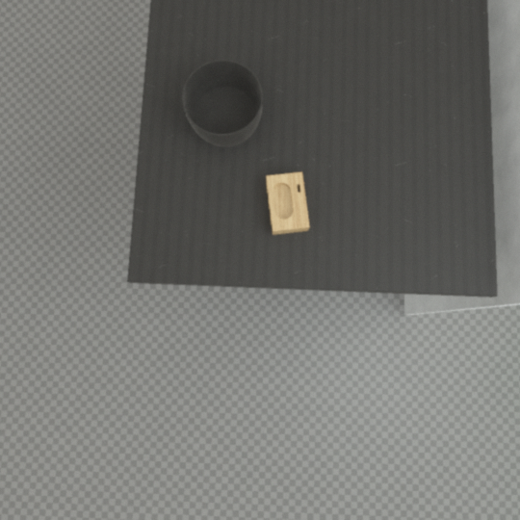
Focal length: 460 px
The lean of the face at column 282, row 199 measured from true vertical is 90°.
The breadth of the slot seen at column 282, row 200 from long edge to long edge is 3.8 centimeters.
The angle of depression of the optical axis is 82°.
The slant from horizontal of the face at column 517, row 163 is 90°.
